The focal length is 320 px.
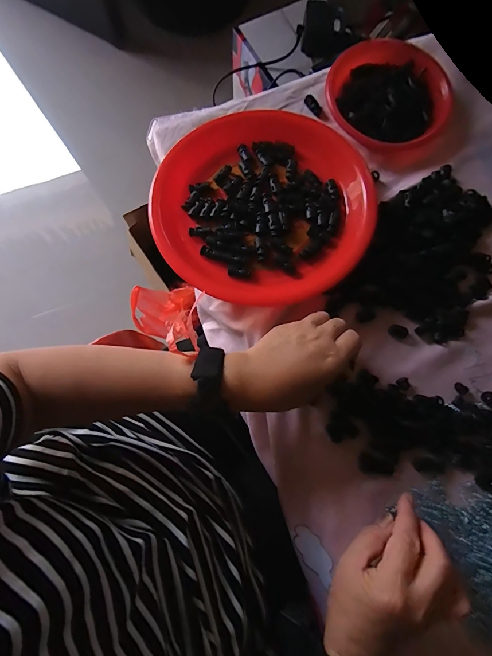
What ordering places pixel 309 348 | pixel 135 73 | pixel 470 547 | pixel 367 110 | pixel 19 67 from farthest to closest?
pixel 135 73 → pixel 19 67 → pixel 367 110 → pixel 470 547 → pixel 309 348

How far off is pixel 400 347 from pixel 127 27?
131.8cm

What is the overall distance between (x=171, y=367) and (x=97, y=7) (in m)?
1.274

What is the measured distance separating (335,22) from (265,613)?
911mm

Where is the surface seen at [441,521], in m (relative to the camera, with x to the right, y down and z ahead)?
(0.209, 0.206, 0.343)

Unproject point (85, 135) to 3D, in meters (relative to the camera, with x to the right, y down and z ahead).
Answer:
(-0.705, -0.845, 1.410)

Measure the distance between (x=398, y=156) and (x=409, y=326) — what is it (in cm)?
22.7

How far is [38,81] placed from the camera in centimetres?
111.1

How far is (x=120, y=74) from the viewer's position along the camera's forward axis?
3.915 ft

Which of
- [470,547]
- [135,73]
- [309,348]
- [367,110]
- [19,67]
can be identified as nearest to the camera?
[309,348]

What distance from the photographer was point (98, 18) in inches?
39.53

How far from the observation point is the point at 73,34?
1003mm

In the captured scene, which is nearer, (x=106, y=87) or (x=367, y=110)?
(x=367, y=110)

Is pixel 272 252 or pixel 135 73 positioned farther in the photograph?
pixel 135 73

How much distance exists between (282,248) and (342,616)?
36.4 centimetres

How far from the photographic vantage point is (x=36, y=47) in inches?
39.22

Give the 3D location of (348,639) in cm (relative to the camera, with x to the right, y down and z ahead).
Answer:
(8.9, 27.0, 27.9)

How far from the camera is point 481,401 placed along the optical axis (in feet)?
1.204

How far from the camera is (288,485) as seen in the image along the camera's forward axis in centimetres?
37.1

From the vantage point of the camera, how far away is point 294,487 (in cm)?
36.7

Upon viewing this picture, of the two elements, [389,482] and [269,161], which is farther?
[269,161]

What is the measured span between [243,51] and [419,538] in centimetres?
83.2

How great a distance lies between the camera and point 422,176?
16.31 inches
